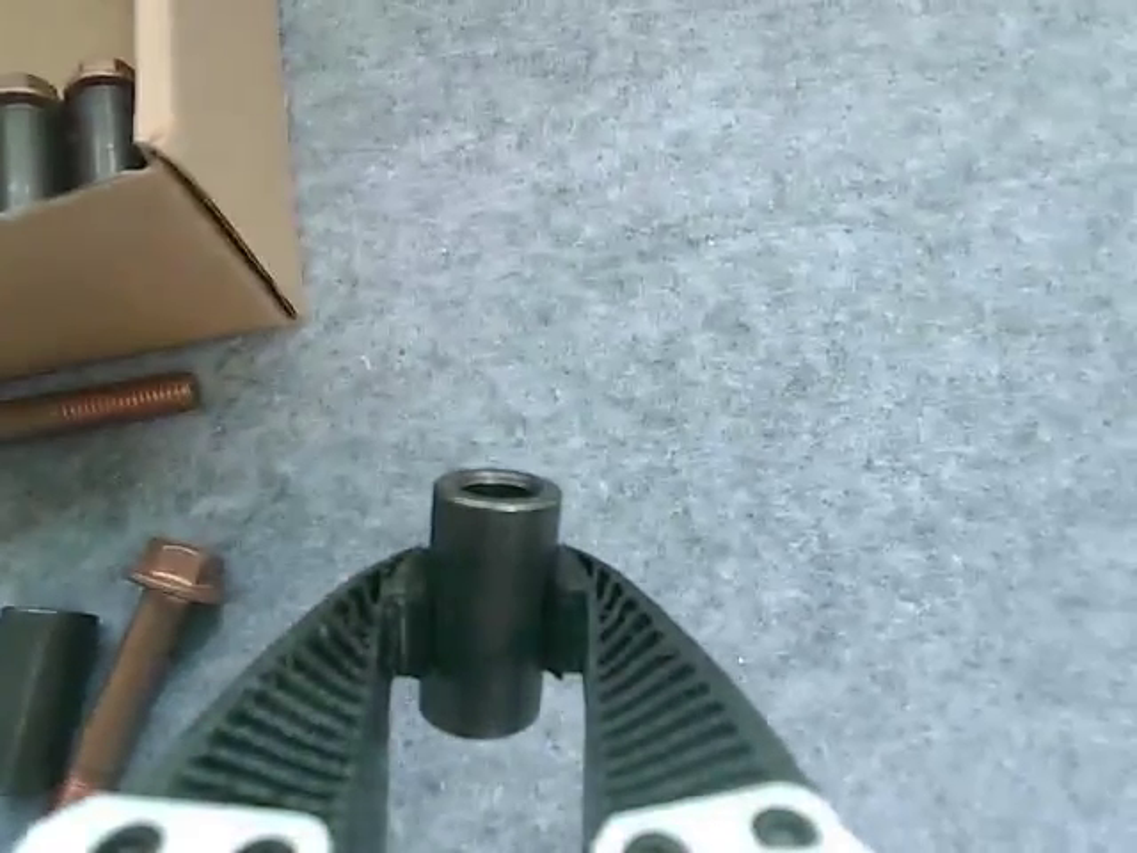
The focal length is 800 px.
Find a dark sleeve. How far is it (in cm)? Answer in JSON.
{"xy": [496, 597], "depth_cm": 11.4}
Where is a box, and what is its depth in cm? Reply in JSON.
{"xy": [127, 269], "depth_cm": 15.6}
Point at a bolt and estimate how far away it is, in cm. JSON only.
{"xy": [141, 661], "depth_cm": 16.1}
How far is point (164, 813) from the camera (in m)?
0.074
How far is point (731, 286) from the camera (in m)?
0.189
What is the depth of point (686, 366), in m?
0.184
